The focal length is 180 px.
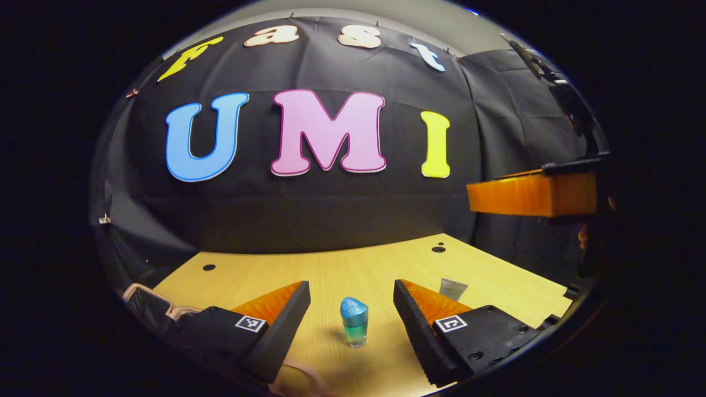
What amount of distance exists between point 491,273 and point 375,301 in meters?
0.379

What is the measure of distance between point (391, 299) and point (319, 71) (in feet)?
2.691

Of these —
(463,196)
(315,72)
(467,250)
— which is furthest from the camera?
(463,196)

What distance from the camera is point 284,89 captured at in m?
0.435

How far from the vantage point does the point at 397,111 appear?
55.9 centimetres

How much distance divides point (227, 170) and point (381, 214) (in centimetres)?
55.0

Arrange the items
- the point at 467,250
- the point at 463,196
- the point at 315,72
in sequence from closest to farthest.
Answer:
the point at 315,72 → the point at 467,250 → the point at 463,196

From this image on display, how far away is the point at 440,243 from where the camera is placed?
0.675m

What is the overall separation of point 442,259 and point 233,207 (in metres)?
0.737

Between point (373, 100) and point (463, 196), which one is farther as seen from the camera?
point (463, 196)

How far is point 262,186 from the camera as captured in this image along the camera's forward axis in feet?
1.632

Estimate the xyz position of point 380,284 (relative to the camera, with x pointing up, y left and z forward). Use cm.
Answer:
(-25.5, -6.6, 43.6)

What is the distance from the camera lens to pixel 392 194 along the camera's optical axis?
2.042 ft

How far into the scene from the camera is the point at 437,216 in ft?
2.347

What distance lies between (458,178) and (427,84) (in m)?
0.505

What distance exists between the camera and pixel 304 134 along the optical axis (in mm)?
492

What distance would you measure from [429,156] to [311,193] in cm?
46.4

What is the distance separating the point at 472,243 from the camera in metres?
0.821

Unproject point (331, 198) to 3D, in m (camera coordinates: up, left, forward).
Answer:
(0.013, 0.080, 0.570)

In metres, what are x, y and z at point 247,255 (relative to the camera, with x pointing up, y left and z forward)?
(-0.235, 0.425, 0.573)

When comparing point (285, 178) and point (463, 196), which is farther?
point (463, 196)

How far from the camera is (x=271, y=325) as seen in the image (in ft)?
0.220
